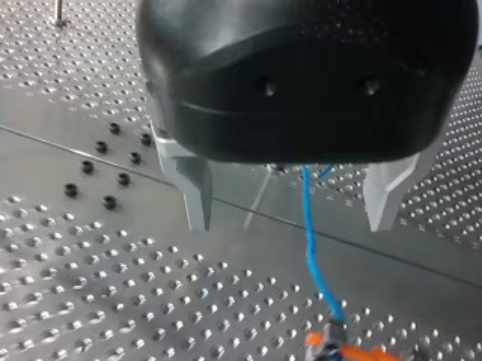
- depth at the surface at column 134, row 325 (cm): 29.4
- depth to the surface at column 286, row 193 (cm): 44.1
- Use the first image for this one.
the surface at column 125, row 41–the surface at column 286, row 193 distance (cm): 28.0
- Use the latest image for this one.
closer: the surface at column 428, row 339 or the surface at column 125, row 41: surface at column 428, row 339
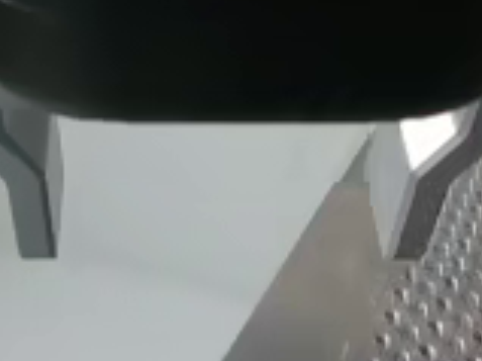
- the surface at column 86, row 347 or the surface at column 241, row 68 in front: surface at column 241, row 68
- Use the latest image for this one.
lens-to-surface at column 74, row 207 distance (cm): 164.9
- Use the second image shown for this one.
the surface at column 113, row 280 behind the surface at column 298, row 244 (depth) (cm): 115.7
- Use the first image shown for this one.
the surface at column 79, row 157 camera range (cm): 39.4
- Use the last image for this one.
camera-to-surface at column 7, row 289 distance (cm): 162.9
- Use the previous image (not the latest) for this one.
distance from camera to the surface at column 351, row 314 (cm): 35.4
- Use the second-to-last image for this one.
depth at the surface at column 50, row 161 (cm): 38.1
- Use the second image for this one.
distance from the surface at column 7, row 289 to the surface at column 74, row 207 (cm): 19.0
